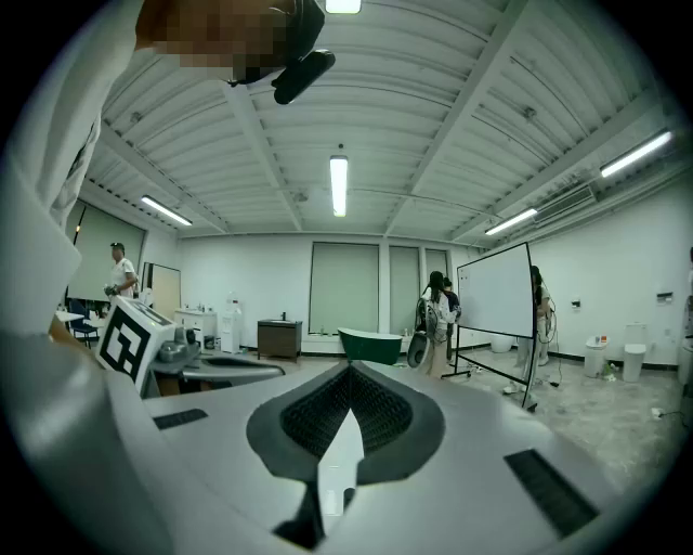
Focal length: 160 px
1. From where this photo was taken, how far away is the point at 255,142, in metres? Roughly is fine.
about 1.58 m
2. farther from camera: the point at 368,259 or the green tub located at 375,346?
the point at 368,259
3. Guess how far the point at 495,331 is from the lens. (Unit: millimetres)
about 1630 mm
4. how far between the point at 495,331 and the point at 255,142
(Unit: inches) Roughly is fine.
about 155 in
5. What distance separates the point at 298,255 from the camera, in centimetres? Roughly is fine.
about 401 cm
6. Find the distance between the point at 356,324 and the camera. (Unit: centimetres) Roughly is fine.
about 384 cm
